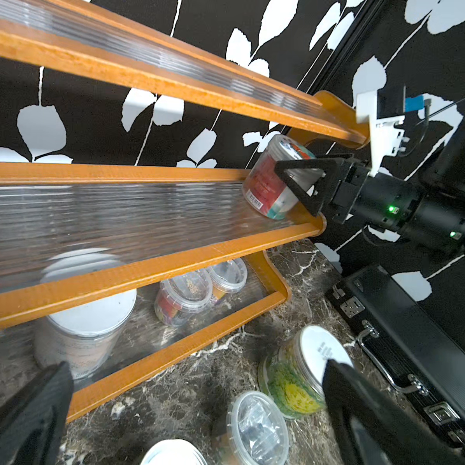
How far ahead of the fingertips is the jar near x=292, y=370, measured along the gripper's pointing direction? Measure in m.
Approx. 0.155 m
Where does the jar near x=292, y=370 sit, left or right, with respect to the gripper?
Right
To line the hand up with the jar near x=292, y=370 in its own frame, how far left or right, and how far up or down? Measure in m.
Right 0.118 m, then down 0.212 m
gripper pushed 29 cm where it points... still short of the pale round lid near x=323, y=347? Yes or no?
No
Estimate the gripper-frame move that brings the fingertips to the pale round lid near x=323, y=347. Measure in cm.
Right 16.3 cm, then down 19.8 cm, then forward 17.6 cm
